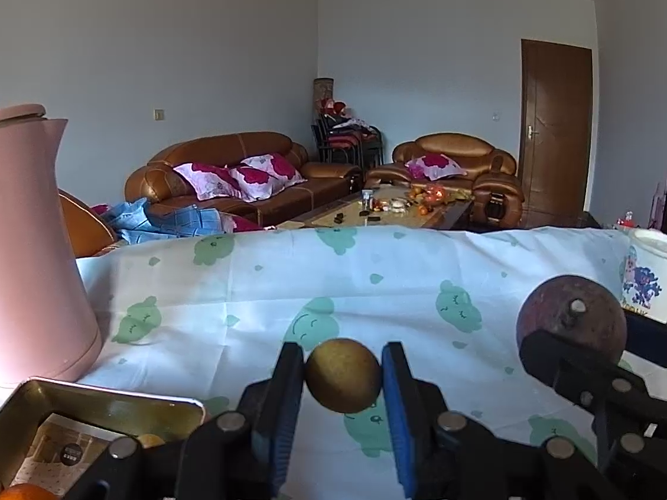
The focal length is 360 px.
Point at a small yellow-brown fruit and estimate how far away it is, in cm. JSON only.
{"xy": [344, 384], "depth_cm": 11.1}
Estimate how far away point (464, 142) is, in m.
3.61
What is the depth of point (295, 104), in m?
4.07
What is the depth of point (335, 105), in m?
4.13
